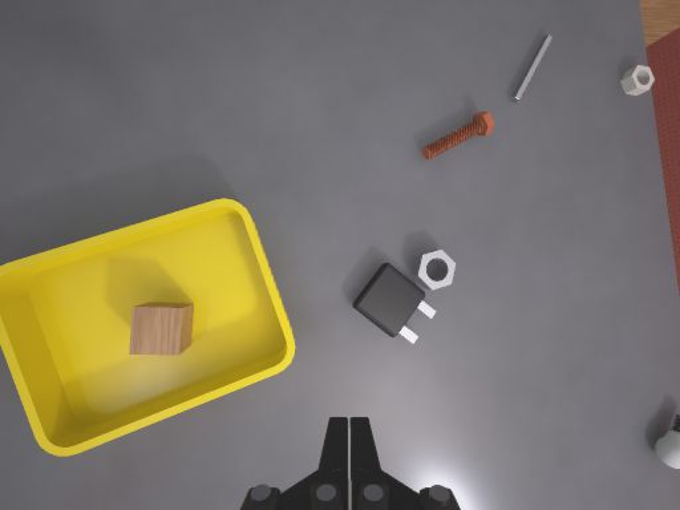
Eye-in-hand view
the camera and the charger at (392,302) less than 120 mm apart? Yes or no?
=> no
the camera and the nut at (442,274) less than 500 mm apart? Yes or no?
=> yes
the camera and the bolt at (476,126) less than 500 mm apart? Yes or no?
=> yes
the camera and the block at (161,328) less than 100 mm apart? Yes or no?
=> no
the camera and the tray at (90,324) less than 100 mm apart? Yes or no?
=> no
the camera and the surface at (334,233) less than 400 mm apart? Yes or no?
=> yes
